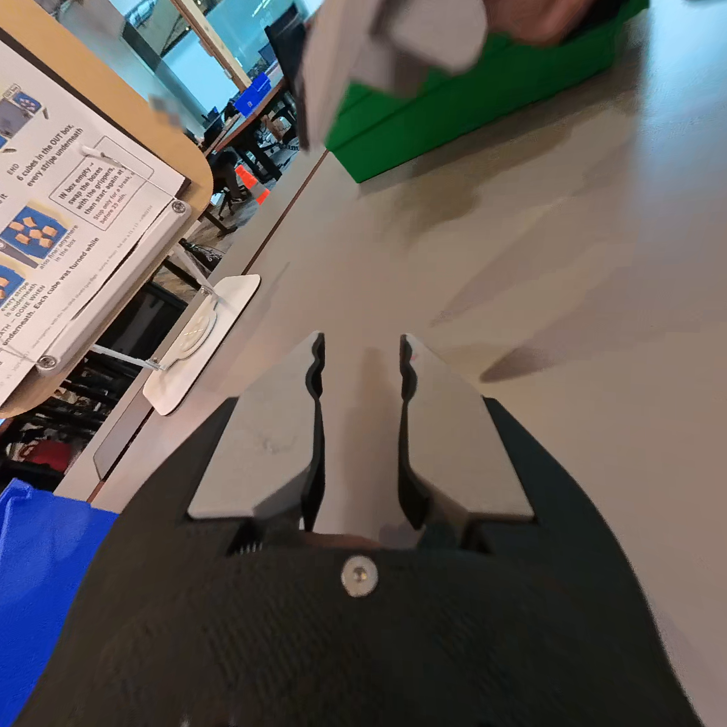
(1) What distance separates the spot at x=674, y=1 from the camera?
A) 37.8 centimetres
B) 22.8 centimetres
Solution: B
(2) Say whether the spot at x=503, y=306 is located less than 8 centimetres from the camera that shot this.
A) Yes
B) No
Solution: B
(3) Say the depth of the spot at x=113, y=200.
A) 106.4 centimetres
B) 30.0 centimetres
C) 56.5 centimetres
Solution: B
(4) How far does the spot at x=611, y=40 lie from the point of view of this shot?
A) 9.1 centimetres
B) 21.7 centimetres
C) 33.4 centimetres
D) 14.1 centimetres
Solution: B
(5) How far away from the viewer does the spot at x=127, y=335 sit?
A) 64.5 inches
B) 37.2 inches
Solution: A
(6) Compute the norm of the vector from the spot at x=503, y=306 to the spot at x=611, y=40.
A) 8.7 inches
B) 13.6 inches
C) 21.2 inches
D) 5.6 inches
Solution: A
